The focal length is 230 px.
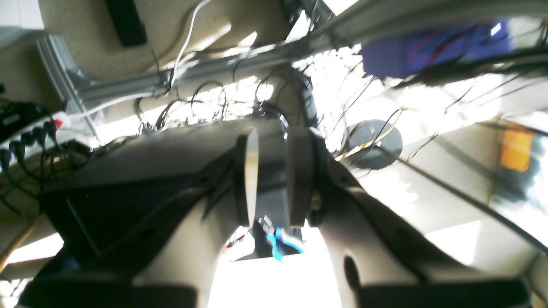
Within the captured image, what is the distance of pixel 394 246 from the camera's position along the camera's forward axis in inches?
2.22

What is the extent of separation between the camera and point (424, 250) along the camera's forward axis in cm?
5.5

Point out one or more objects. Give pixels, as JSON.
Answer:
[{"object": "blurred blue box", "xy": [432, 47]}, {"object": "power strip", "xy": [31, 127]}]

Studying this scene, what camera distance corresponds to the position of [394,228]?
0.06 meters

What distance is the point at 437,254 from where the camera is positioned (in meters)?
0.05

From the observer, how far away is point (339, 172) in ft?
0.28

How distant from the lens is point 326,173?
0.09 meters
